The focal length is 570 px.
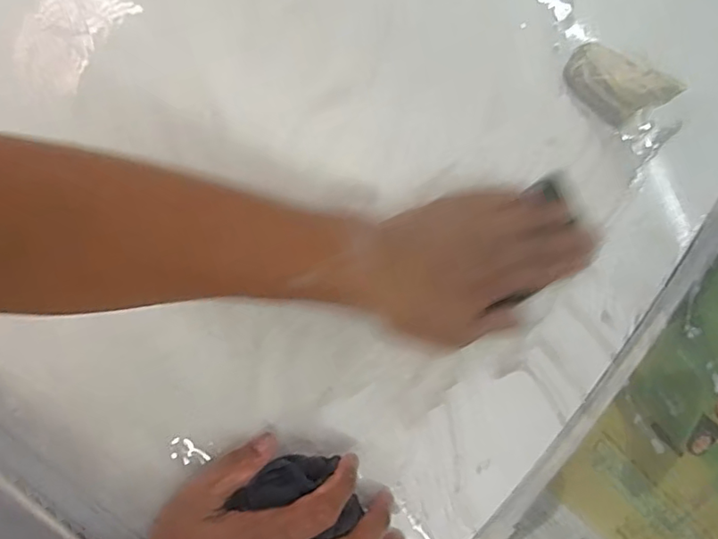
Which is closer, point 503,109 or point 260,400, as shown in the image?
point 260,400

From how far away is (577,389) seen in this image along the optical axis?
0.46m

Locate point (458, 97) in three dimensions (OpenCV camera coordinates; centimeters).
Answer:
(7.8, -13.6, 45.5)

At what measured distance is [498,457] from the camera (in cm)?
44.0

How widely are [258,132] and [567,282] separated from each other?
26.3 cm

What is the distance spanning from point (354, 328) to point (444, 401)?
0.09m

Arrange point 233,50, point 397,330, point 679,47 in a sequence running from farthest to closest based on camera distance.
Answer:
point 679,47 > point 233,50 > point 397,330

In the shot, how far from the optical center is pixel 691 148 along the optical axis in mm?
486

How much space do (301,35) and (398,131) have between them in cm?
10.2

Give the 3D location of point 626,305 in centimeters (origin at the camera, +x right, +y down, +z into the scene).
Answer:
(21.7, 2.9, 46.6)

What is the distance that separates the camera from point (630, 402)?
0.47 metres

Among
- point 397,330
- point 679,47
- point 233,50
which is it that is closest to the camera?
point 397,330

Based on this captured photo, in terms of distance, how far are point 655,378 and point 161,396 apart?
1.279 feet

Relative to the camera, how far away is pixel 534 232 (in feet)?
1.39

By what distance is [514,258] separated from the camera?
41.8 centimetres

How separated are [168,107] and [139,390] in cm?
20.2

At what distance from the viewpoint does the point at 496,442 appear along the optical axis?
1.444 ft

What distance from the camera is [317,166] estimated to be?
42.2 cm

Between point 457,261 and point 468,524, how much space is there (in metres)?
0.20

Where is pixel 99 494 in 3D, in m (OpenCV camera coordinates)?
(-0.177, 0.154, 0.392)

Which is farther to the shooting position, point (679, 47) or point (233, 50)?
point (679, 47)

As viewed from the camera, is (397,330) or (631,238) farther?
(631,238)

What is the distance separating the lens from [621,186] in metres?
0.47
